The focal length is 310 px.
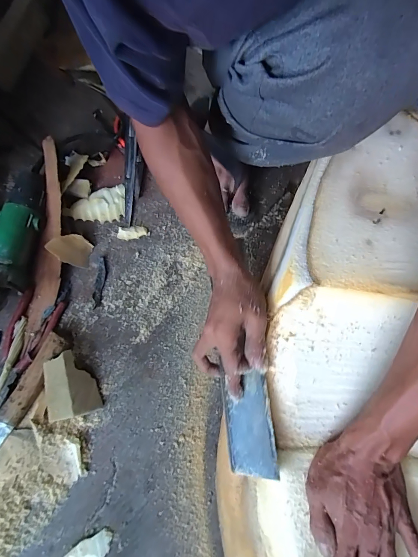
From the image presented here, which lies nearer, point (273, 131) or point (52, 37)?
point (273, 131)

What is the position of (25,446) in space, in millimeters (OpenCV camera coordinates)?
(-268, 245, 448)

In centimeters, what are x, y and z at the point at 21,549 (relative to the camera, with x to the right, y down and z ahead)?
(-26.2, 38.0, 43.0)

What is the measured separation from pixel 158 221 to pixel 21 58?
1.495 ft

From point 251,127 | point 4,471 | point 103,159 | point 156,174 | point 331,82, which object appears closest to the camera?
point 331,82

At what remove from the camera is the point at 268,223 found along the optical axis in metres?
0.58

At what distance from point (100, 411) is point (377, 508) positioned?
14.82 inches

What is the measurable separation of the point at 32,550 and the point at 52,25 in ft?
3.11

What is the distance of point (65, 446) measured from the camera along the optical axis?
45.5cm

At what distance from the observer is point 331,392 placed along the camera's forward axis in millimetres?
374

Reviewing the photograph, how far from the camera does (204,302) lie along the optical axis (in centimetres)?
52.6

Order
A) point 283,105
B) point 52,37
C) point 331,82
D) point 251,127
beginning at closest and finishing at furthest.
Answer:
point 331,82 < point 283,105 < point 251,127 < point 52,37

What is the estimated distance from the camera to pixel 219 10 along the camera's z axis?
0.721ft

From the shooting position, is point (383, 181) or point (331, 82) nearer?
point (331, 82)

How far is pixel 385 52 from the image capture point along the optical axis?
192 millimetres

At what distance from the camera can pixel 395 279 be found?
1.217ft

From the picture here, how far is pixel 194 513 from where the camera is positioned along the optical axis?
1.470 feet

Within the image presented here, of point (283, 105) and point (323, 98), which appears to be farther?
point (283, 105)

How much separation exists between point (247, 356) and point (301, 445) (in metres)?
0.12

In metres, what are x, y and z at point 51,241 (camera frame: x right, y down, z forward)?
(-0.257, -0.060, 0.501)

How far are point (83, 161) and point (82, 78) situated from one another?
201mm

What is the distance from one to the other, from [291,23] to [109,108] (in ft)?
1.64

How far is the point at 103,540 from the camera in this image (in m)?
0.43
